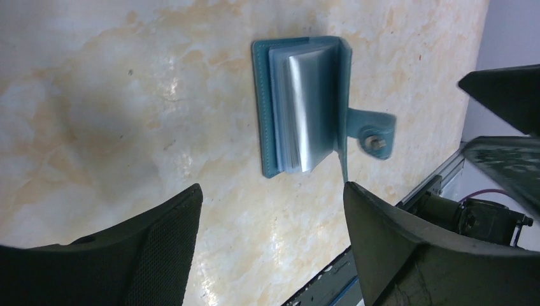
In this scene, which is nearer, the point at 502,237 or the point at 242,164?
the point at 242,164

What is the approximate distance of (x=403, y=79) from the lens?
0.362 m

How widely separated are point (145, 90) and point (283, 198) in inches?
5.80

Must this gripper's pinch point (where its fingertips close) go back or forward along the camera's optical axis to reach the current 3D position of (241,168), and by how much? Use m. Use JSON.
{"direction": "forward", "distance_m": 0.057}

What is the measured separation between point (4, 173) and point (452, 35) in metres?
0.569

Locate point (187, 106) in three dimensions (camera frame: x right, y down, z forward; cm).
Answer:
(-5.2, -2.8, 16.5)

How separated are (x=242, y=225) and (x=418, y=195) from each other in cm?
41.3

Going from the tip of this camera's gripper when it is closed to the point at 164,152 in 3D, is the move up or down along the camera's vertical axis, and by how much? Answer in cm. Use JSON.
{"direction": "up", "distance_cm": 2.0}

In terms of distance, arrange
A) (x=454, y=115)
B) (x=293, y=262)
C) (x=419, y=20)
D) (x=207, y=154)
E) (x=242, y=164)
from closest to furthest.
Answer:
(x=207, y=154) < (x=242, y=164) < (x=293, y=262) < (x=419, y=20) < (x=454, y=115)

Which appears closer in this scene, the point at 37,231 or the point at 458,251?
the point at 458,251

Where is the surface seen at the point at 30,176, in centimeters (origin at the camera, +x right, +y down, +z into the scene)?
(-10.9, 1.1, 12.2)

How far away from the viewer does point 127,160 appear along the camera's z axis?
148mm

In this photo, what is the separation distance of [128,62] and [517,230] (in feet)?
1.757

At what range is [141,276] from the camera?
0.259ft

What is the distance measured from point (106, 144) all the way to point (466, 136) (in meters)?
0.819

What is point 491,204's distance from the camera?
433 millimetres

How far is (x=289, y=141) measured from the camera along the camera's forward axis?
21.2cm

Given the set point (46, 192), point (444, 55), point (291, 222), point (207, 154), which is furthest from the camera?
point (444, 55)

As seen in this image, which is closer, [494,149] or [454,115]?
[494,149]

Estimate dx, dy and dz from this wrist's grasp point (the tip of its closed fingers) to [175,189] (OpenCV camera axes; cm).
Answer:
(-6.2, 0.3, 2.3)

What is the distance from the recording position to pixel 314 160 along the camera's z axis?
223mm

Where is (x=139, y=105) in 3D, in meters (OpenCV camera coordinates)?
(-0.072, -0.025, 0.146)

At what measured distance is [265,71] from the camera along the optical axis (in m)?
0.194

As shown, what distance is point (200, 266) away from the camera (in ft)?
0.658

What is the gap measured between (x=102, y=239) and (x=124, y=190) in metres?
0.082

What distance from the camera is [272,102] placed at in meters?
0.203

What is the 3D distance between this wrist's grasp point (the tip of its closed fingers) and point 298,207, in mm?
124
